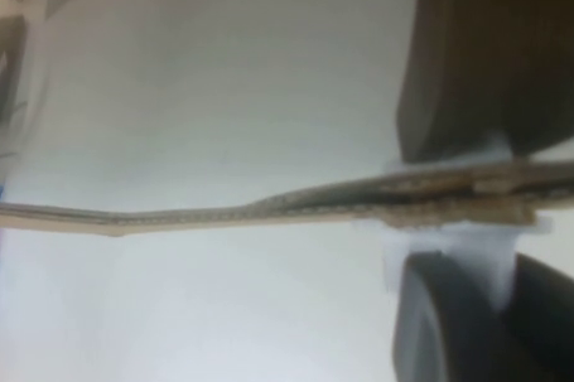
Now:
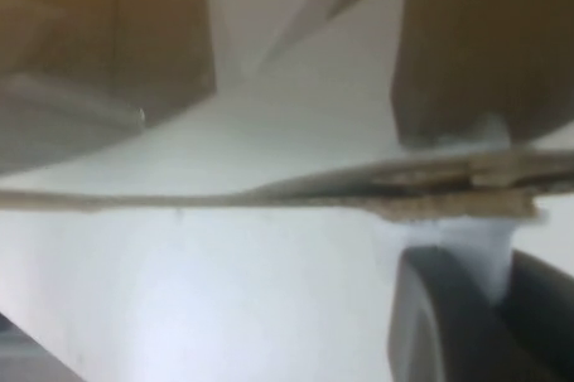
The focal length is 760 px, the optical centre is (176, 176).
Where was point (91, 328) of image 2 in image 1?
out of view
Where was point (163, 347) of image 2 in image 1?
out of view
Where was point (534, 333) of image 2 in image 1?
on the gripper
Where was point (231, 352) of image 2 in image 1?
out of view
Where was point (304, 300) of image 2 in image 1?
out of view
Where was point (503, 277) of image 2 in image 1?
on the gripper
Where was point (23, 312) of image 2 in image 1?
out of view
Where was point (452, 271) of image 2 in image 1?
on the gripper
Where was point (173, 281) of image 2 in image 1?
out of view
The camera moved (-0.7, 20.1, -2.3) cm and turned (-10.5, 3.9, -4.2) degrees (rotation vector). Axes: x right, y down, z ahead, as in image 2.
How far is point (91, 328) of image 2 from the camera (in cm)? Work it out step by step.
Match in image 1: out of view, so can't triangulate
Depth: about 52.3 cm
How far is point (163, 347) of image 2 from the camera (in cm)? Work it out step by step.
Match in image 1: out of view, so can't triangulate
Depth: about 45.1 cm
